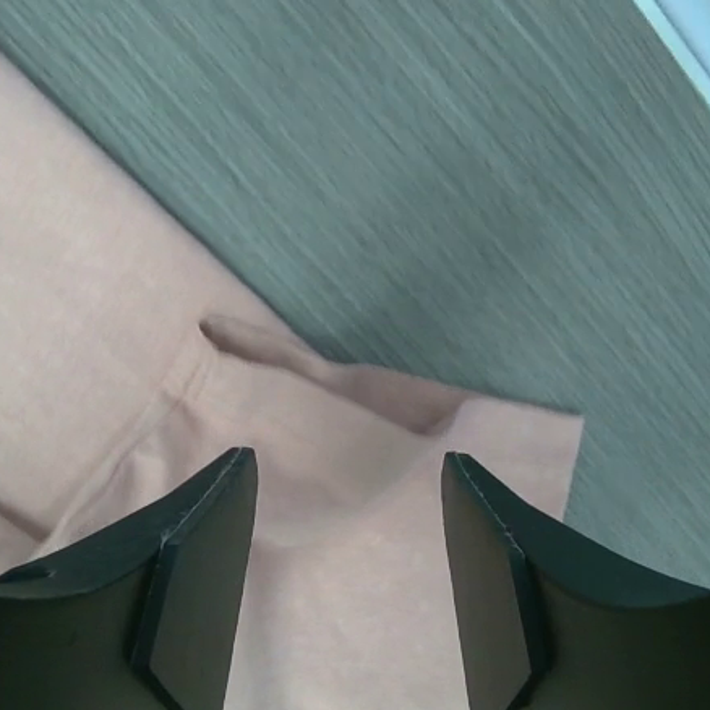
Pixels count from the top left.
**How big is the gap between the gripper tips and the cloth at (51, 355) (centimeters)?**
12.6 centimeters.

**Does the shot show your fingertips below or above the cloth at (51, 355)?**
Below.

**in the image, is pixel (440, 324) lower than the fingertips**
No.

